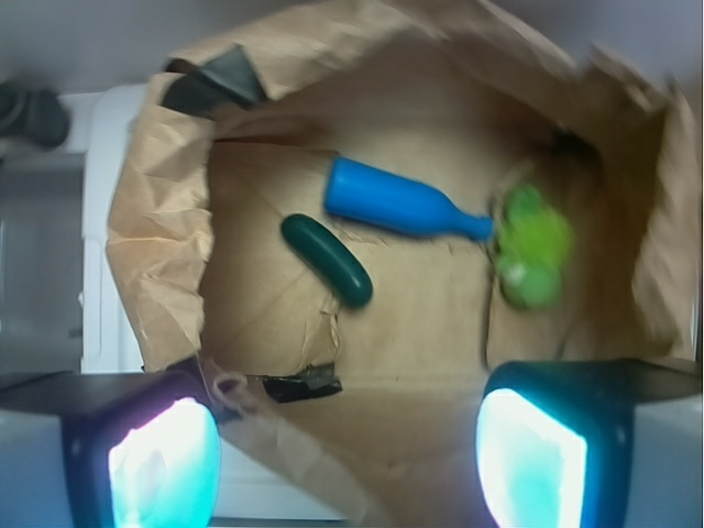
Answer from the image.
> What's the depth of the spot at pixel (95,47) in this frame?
20.3 centimetres.
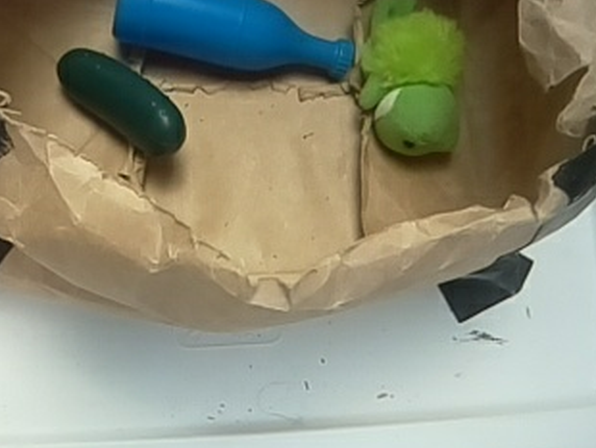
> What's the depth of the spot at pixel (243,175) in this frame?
31.3 centimetres.
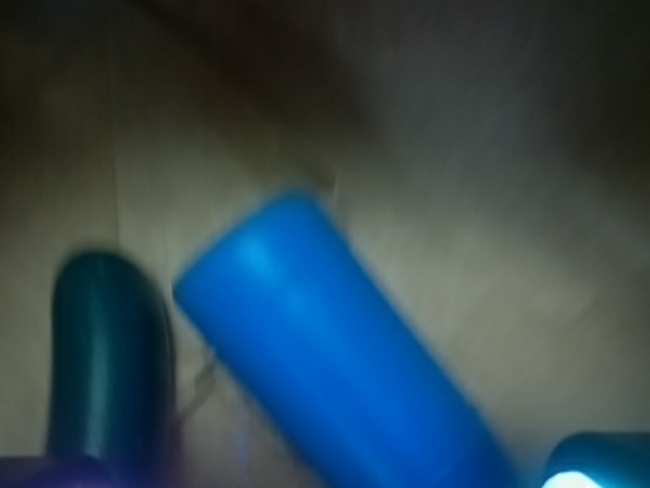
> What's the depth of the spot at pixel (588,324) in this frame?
12.2 centimetres.
